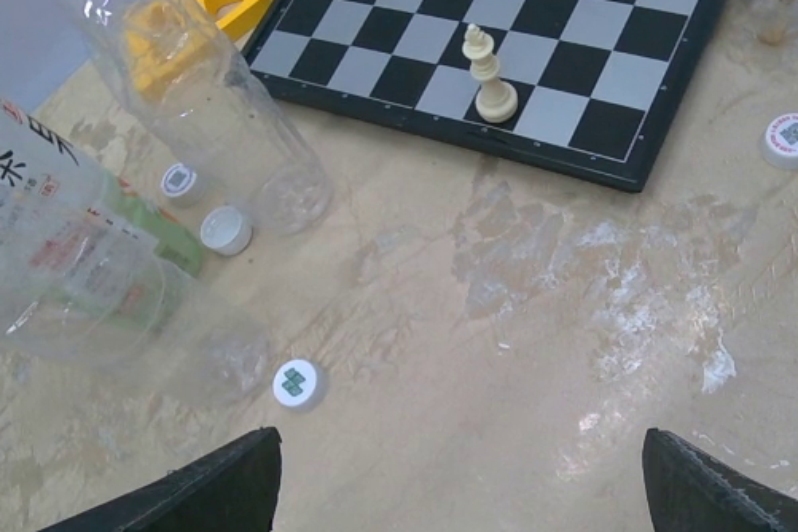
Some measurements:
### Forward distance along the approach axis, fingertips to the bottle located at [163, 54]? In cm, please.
about 20.5 cm

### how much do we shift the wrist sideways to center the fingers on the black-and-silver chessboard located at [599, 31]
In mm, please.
75 mm right

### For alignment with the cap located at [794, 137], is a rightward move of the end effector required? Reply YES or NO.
YES

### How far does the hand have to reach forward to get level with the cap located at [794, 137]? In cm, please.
about 22.7 cm

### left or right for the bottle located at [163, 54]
left

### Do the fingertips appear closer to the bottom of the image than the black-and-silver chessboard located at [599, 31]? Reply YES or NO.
YES

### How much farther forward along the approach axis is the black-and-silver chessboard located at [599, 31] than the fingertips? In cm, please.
about 31.3 cm

